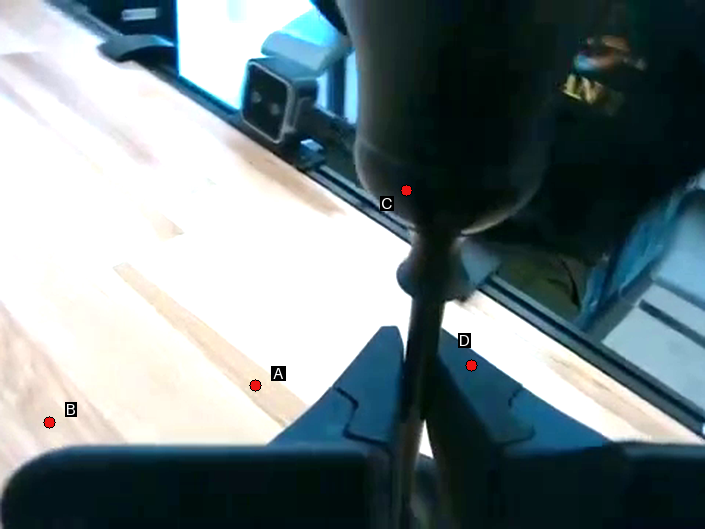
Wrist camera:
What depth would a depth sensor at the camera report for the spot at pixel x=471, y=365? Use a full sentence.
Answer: The spot at pixel x=471, y=365 has a depth from the camera of 8.2 cm.
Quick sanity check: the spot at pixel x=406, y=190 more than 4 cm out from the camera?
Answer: yes
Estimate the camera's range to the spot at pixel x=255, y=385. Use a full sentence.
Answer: Seen from the camera, the spot at pixel x=255, y=385 lies at a depth of 21.5 cm.
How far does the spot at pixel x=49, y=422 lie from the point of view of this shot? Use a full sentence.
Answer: Measured from the camera, the spot at pixel x=49, y=422 is 18.4 cm away.
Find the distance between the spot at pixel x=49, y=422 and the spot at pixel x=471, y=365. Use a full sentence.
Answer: The distance of the spot at pixel x=49, y=422 from the spot at pixel x=471, y=365 is about 17.6 cm.
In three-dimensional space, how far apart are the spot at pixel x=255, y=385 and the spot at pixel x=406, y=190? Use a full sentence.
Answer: The spot at pixel x=255, y=385 and the spot at pixel x=406, y=190 are 16.3 cm apart.
